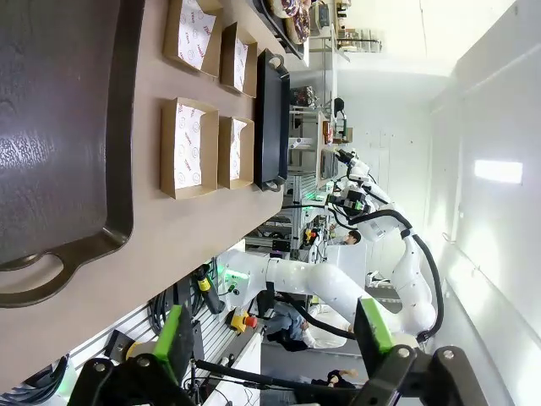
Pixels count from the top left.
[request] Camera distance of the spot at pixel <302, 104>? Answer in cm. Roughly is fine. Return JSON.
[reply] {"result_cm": 333}
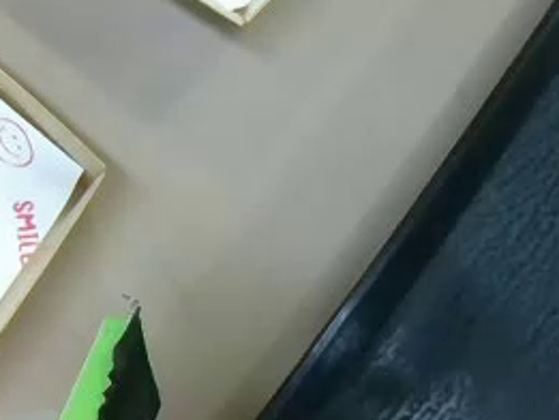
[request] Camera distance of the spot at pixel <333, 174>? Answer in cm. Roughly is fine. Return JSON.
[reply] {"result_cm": 25}
